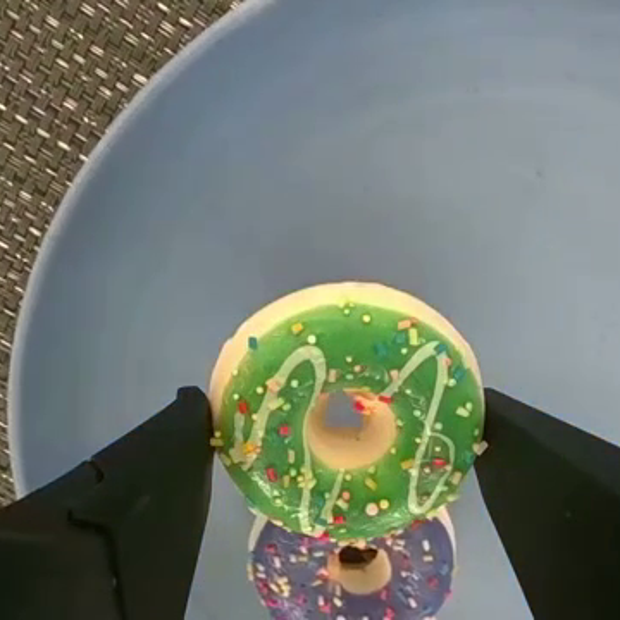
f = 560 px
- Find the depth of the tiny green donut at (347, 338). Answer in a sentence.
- That's 8.6cm.
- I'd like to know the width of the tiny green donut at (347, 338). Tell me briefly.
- Around 4.4cm across.
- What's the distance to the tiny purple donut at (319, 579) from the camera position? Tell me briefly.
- 12.8cm.
